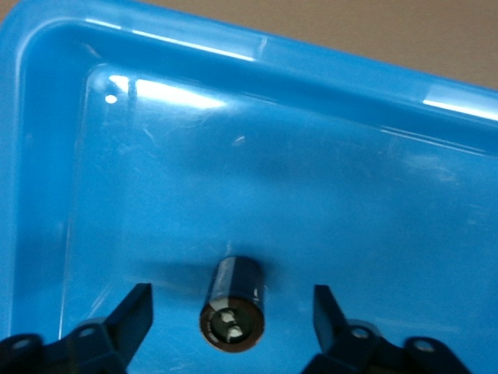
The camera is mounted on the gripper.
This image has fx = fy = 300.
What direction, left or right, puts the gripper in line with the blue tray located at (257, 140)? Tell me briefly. Should be right.
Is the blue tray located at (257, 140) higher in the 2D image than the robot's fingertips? Yes.
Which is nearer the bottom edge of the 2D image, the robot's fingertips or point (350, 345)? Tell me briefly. Point (350, 345) is nearer the bottom of the 2D image than the robot's fingertips.
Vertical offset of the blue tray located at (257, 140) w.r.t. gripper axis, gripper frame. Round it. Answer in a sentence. Go 9 cm up.
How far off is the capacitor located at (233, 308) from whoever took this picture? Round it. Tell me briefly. Roughly 14 cm from the viewpoint.
